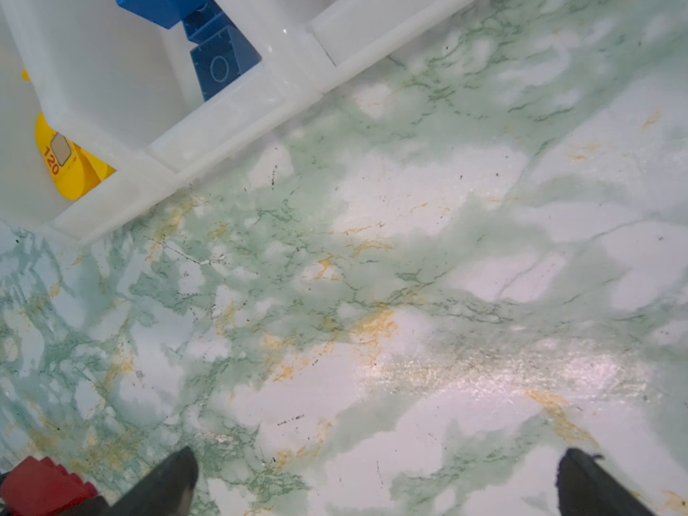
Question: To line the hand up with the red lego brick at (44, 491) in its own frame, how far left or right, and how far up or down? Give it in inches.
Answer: Left 6.4 in, then down 3.7 in.

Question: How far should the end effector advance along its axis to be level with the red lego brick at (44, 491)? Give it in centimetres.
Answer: 5.8 cm.

